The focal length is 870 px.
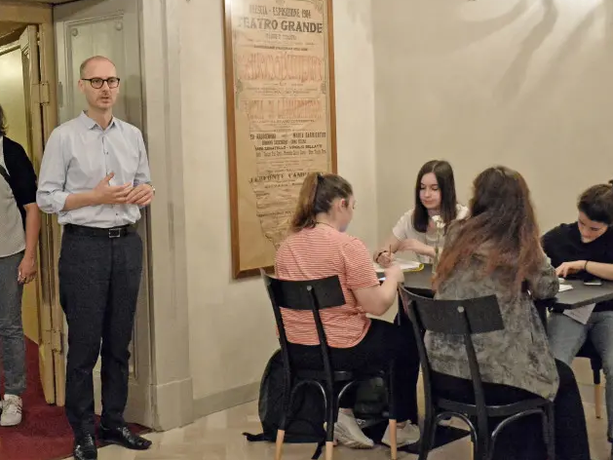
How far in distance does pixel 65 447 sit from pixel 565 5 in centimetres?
319

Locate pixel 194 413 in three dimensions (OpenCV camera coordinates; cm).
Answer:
(-56, 92, 436)

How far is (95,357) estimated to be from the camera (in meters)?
3.78

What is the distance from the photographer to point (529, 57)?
14.9 feet

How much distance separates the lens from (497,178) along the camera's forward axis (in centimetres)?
289

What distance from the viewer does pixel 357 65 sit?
17.2 feet

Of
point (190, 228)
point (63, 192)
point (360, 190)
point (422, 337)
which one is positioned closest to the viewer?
point (422, 337)

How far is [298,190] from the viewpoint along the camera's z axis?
4.88 metres

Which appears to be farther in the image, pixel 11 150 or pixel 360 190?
pixel 360 190

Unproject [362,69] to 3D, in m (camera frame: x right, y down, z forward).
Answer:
(0.33, -0.97, 5.26)

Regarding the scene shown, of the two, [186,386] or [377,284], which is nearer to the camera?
[377,284]

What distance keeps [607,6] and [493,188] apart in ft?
5.94

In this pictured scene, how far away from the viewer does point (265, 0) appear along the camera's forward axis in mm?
4643

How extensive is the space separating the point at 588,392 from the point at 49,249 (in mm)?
2827

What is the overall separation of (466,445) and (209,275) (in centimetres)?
152

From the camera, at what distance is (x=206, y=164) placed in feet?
14.5

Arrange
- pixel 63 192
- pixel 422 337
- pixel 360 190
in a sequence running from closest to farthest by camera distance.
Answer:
pixel 422 337 < pixel 63 192 < pixel 360 190

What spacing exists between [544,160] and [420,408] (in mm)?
1423

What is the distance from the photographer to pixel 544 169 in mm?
4532

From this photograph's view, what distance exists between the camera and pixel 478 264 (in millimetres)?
2872

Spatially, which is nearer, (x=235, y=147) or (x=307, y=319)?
(x=307, y=319)

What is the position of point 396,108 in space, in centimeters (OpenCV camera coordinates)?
(53, -72, 521)

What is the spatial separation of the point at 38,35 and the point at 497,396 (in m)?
2.83
